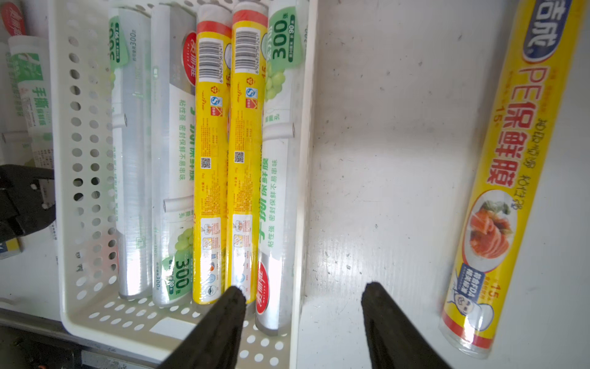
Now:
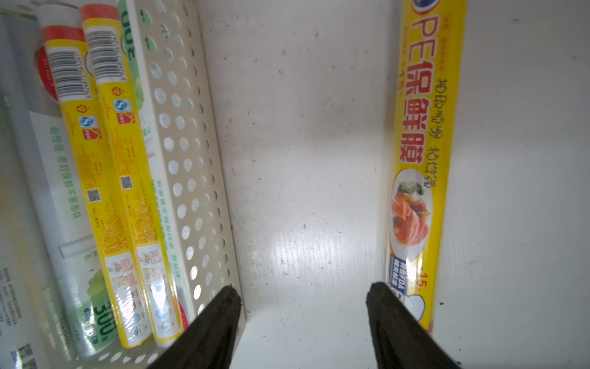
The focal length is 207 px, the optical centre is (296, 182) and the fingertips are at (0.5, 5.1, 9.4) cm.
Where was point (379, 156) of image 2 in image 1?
[459, 176]
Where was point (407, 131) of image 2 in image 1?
[501, 157]
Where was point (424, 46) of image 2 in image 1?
[529, 89]
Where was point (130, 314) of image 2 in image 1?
[207, 273]
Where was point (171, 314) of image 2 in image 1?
[247, 280]
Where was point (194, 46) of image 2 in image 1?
[316, 56]
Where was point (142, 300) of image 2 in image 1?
[219, 263]
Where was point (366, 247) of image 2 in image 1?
[431, 255]
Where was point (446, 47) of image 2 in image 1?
[550, 93]
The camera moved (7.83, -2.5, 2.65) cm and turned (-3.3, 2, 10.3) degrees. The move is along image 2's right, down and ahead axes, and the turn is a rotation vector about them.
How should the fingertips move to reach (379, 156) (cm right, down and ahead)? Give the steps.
In image 1: (459, 176)
Lens distortion: small
With the camera's turn undone = (459, 176) rotated by (3.3, -2, -10.3) degrees = (444, 136)
Shift in x = 444 - 379 = 65 px
Pixels from centre = 444 - 296 = 148 px
Depth = (focal length * move right - pixels from centre * move ahead) / shift = (207 * 7.83 - 148 * 2.65) / 65 = (1620.81 - 392.2) / 65 = 1228.61 / 65 = 18.9 cm
Right of the camera ≈ 7.6 cm
Down from the camera ≈ -2.2 cm
From the fingertips = (right, down, depth) - fingertips = (7.6, -2.2, 18.9) - (0.5, 5.1, 9.4) = (7.1, -7.3, 9.5) cm
Between the fingers? no
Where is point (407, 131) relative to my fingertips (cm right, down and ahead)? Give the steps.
In image 1: (501, 157)
Lens distortion: small
With the camera's turn undone = (501, 157) rotated by (3.3, -2, -10.3) degrees = (481, 111)
Shift in x = 481 - 407 = 74 px
Pixels from centre = 481 - 296 = 185 px
Depth = (focal length * move right - pixels from centre * move ahead) / shift = (207 * 7.83 - 185 * 2.65) / 74 = (1620.81 - 490.25) / 74 = 1130.56 / 74 = 15.3 cm
Right of the camera ≈ 8.2 cm
Down from the camera ≈ -3.5 cm
From the fingertips = (right, down, depth) - fingertips = (8.2, -3.5, 15.3) - (0.5, 5.1, 9.4) = (7.7, -8.6, 5.9) cm
Between the fingers? no
